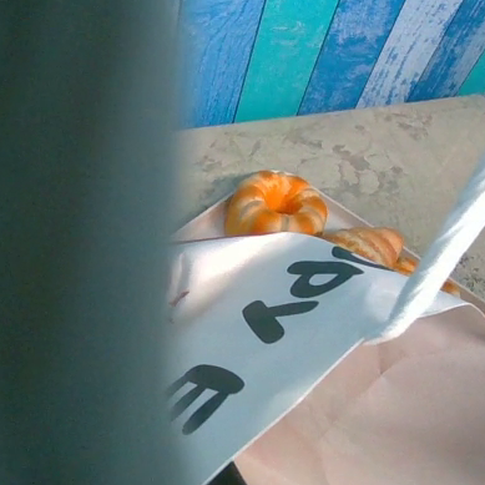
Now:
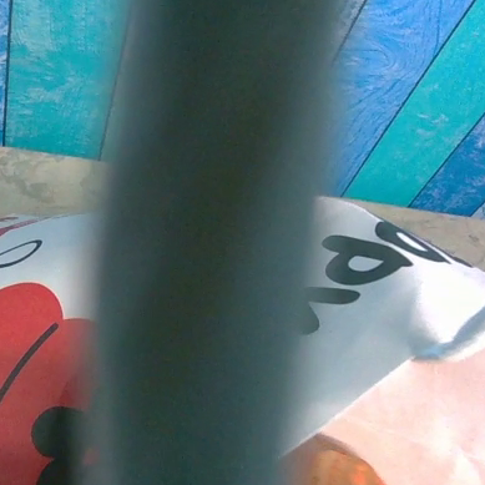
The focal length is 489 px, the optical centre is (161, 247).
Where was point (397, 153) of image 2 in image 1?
[269, 69]
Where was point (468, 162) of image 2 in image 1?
[336, 59]
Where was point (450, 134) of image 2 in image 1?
[311, 37]
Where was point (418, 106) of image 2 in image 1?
[273, 20]
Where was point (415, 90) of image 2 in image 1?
[266, 5]
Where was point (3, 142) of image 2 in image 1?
out of view
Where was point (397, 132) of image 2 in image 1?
[263, 49]
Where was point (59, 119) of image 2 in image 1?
out of view
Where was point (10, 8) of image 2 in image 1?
out of view
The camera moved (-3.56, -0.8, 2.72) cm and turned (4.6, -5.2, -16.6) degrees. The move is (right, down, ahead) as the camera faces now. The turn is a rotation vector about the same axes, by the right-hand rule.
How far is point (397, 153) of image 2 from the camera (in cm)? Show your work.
In image 1: (269, 69)
Lens distortion: small
Corrected for the turn = (269, 69) rotated by (-4.6, 5.2, 16.6) degrees = (355, 152)
Parallax in x = 355 - 397 = -42 px
Pixels from centre = 355 - 161 = 194 px
Depth = (focal length * move right - pixels from centre * move ahead) / parallax = (489 * (-3.56) - 194 * 2.72) / (-42) = (-1740.84 - 527.68) / (-42) = -2268.52 / (-42) = 54.0 cm
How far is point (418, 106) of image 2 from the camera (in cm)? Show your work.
In image 1: (273, 20)
Lens distortion: small
Corrected for the turn = (273, 20) rotated by (-4.6, 5.2, 16.6) degrees = (371, 107)
Parallax in x = 371 - 418 = -47 px
Pixels from centre = 371 - 161 = 210 px
Depth = (focal length * move right - pixels from centre * move ahead) / parallax = (489 * (-3.56) - 210 * 2.72) / (-47) = (-1740.84 - 571.2) / (-47) = -2312.04 / (-47) = 49.2 cm
